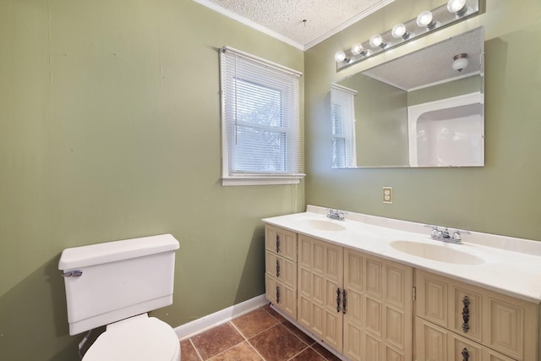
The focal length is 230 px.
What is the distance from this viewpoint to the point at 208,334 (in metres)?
1.75

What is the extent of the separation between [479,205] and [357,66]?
1.33 metres

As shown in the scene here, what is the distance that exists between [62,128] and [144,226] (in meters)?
0.72

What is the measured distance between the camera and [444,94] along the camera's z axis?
144 cm

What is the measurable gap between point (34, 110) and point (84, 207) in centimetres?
57

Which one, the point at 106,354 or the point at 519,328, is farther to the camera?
the point at 106,354

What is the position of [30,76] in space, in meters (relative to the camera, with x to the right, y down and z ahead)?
(-1.25, -0.54, 1.21)

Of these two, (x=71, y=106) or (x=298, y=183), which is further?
(x=298, y=183)

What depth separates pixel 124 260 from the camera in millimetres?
1280

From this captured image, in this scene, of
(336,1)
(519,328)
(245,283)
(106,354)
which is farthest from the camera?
(245,283)

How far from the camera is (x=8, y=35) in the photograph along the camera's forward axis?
1.17 meters

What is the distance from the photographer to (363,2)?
1.72m

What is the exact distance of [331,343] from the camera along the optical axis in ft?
4.83

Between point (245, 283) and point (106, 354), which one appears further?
point (245, 283)

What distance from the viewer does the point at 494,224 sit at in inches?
50.1

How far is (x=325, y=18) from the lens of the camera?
6.25 feet

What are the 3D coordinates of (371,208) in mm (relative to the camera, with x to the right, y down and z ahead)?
(799, 221, 1835)

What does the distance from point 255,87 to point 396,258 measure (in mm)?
1654

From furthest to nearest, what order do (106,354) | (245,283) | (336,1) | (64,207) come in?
1. (245,283)
2. (336,1)
3. (64,207)
4. (106,354)

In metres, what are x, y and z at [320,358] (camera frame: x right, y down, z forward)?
(0.33, 1.17, 1.52)

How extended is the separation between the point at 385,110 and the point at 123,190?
1.91 m

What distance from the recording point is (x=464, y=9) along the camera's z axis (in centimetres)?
133

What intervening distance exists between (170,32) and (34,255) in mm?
1586
